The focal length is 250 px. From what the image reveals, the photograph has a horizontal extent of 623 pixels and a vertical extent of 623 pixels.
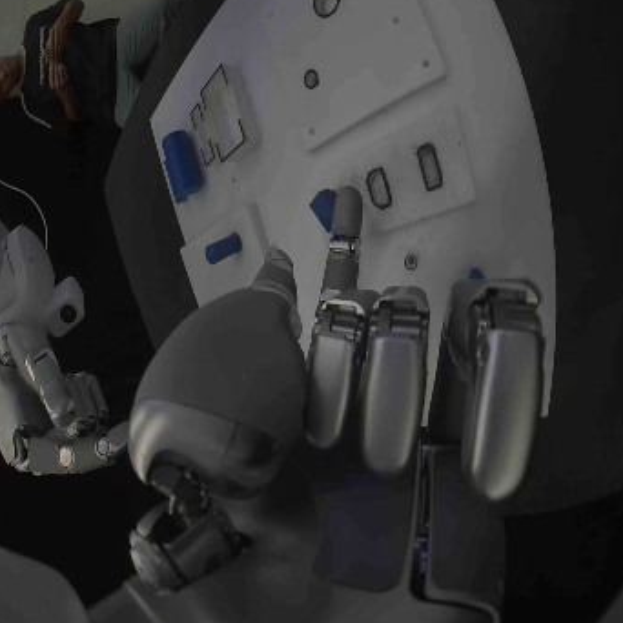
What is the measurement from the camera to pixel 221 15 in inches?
6.59

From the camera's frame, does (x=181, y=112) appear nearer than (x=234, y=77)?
No

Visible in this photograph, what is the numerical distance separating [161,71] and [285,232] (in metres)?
0.274

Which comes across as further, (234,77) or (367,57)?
(234,77)

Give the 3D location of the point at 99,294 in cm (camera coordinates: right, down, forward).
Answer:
(-97.0, -3.0, 89.1)

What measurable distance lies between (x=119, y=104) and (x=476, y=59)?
1.244m

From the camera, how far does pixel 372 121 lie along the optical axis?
153mm

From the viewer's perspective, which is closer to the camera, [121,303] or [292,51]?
[292,51]

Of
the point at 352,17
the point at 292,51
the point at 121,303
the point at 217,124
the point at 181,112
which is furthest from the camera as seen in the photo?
the point at 121,303

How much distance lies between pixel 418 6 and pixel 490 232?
128 millimetres

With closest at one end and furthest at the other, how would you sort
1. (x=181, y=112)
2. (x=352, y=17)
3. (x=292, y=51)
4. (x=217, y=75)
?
1. (x=352, y=17)
2. (x=292, y=51)
3. (x=217, y=75)
4. (x=181, y=112)

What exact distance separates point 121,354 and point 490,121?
4.443 feet

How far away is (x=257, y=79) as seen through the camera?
0.590 ft

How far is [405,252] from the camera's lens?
0.180m

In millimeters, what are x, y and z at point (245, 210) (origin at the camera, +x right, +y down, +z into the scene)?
(-64, -77, 226)

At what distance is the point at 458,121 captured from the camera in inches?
4.77

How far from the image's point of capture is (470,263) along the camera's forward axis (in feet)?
0.514

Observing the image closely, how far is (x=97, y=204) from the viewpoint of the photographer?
82.3 cm

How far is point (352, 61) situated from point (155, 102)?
30.5 centimetres

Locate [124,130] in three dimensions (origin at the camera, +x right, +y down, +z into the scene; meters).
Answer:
(-0.348, -0.261, 0.329)

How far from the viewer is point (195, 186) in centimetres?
24.9

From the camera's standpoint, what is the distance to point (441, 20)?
103mm

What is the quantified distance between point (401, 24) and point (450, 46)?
0.034m
